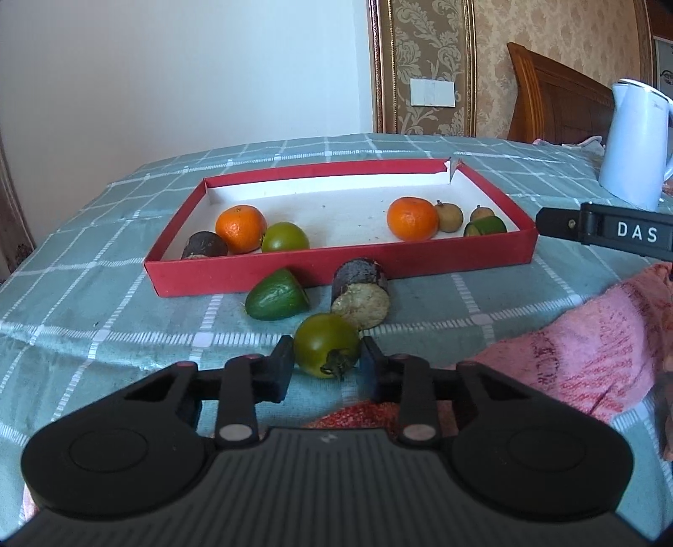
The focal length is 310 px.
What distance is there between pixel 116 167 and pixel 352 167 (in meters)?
0.790

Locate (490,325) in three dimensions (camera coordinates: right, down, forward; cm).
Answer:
(10.2, 3.7, 17.8)

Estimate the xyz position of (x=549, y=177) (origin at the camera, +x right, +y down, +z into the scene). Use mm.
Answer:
(385, -154, 429)

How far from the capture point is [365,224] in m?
0.294

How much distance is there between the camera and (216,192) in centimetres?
35.4

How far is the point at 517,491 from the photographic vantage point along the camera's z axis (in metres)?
0.037

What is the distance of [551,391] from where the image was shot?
117mm

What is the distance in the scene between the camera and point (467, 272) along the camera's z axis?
0.227 meters

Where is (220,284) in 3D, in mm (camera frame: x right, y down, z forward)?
(-75, 12, 212)

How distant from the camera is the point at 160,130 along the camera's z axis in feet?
2.461

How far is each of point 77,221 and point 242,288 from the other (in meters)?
0.399

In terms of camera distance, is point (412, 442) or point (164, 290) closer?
point (412, 442)

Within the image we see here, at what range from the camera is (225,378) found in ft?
0.278

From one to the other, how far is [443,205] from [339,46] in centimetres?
79.5

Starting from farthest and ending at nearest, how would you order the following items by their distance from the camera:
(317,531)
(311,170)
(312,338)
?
(311,170)
(312,338)
(317,531)

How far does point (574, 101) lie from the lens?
3.158ft

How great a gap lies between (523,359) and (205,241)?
0.218 meters

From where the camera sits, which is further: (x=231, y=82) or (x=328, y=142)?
(x=231, y=82)

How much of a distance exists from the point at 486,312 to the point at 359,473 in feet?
0.560

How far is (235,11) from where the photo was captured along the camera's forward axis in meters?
0.634

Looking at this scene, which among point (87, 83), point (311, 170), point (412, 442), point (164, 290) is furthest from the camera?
point (87, 83)

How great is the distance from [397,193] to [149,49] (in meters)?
0.823

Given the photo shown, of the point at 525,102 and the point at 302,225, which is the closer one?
the point at 302,225
